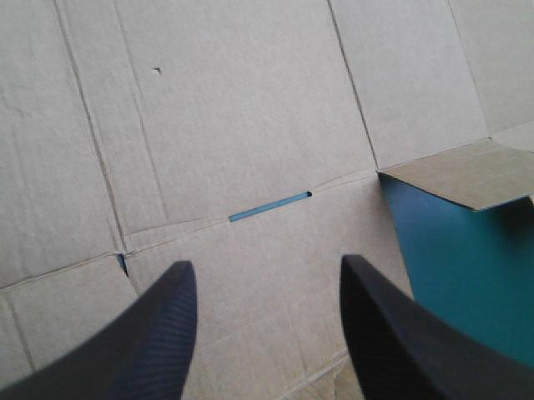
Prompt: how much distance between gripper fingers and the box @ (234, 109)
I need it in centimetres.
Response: 15.4 cm

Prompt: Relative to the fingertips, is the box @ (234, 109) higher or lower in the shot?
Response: higher

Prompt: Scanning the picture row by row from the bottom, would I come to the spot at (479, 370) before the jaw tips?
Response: yes

